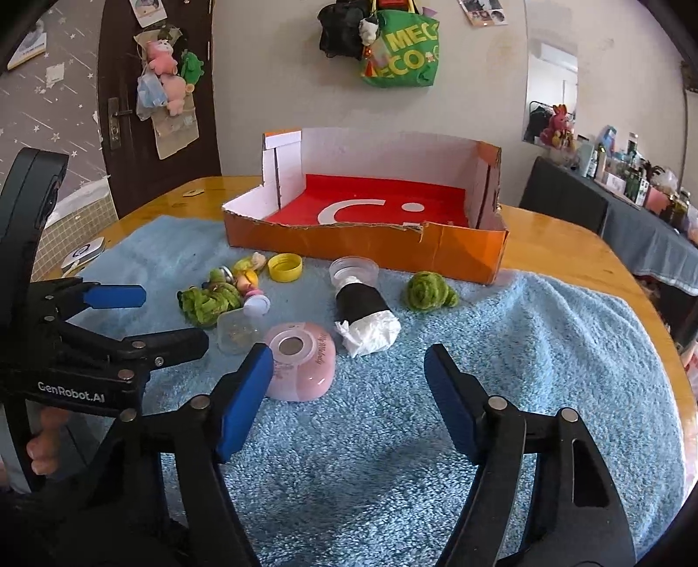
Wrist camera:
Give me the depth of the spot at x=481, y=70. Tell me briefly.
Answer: Looking through the camera, the spot at x=481, y=70 is about 83.9 centimeters away.
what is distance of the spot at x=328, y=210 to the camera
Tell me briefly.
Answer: In this image, the depth of the spot at x=328, y=210 is roughly 35.8 centimeters.
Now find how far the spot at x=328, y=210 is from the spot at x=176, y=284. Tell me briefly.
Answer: The distance separating the spot at x=176, y=284 and the spot at x=328, y=210 is roughly 21.7 centimeters.
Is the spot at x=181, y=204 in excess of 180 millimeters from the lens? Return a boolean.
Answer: True
